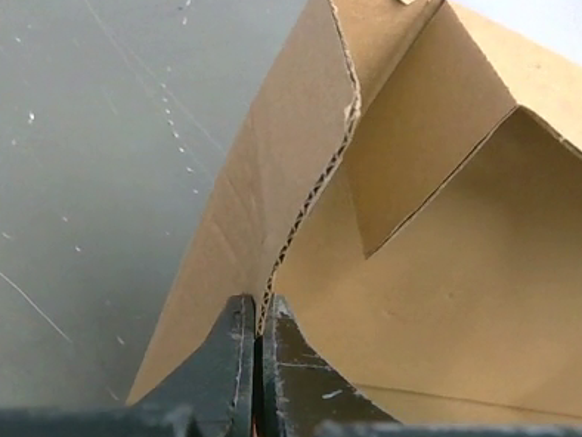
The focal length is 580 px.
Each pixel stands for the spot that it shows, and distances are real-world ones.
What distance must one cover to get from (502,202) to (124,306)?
6.57 inches

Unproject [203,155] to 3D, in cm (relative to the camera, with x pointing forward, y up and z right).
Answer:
(33.2, 3.6, -5.1)

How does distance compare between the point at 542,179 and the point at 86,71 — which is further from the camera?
the point at 86,71

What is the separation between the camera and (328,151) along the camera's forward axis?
0.119 meters

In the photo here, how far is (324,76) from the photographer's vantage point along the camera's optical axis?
133mm

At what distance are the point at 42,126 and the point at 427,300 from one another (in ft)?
0.673

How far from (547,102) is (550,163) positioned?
70mm

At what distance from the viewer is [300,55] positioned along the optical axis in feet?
0.480

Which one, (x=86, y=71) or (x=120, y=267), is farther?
(x=86, y=71)

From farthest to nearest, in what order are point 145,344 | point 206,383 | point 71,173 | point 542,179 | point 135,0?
1. point 135,0
2. point 71,173
3. point 145,344
4. point 542,179
5. point 206,383

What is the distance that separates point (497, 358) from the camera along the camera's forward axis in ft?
0.885

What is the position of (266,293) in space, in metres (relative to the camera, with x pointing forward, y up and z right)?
(0.128, -0.017, -0.006)

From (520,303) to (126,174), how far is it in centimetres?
20.0

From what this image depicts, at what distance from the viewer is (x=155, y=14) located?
1.244ft

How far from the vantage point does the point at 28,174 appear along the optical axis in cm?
26.8

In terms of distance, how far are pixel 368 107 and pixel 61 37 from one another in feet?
0.727

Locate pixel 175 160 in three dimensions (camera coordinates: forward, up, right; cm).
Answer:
(32.0, 3.2, -6.5)

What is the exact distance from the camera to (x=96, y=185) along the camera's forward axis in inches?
11.22

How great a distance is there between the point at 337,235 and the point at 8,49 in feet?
0.703

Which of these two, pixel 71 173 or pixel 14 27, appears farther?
pixel 14 27

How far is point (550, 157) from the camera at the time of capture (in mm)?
215

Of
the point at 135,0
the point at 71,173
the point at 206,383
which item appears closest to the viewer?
the point at 206,383

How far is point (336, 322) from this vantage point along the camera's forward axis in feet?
0.781
